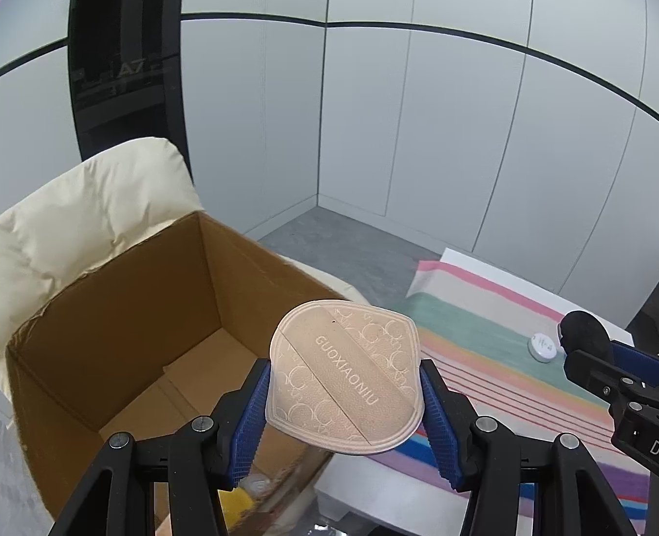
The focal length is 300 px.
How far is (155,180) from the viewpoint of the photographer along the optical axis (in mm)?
440

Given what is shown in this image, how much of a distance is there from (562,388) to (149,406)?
643 mm

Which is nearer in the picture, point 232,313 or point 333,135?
point 232,313

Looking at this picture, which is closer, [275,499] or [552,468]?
[552,468]

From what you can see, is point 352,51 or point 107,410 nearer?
point 107,410

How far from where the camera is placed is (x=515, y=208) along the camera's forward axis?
1049 mm

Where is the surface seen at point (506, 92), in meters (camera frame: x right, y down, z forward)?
(0.652, -0.679, 0.836)

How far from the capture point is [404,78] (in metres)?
1.052

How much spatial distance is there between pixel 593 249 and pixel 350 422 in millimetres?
1342

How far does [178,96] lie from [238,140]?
0.338 m

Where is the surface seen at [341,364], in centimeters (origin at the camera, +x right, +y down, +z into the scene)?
(0.4, 3.6, 10.9)

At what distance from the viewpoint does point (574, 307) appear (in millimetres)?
492

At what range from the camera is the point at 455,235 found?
1.296m

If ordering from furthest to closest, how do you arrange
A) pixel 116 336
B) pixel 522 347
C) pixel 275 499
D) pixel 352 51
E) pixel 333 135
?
pixel 333 135, pixel 352 51, pixel 522 347, pixel 116 336, pixel 275 499

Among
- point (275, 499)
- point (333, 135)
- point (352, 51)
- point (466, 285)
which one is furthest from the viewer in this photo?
point (333, 135)

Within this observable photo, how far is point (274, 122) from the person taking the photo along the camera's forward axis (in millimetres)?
1182

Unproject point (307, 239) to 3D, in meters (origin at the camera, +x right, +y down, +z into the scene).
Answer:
(-0.107, -0.139, 1.455)

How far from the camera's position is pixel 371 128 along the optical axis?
127.9 centimetres

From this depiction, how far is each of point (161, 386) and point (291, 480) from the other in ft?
1.000

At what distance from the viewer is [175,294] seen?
36.0 centimetres

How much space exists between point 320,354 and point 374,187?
1.415 metres

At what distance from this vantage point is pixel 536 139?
85.4 centimetres

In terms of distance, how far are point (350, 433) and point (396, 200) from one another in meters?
1.398
